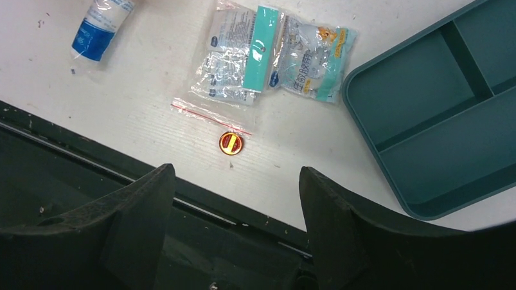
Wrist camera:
**To hide the part of the teal divided tray at <430, 96>, which half of the photo should you cover, the left or right?**
Right

**From the camera's view, which way would the teal-and-white plastic packet at <316, 45> have to be slid to move it toward the gripper, left or right?**
Left

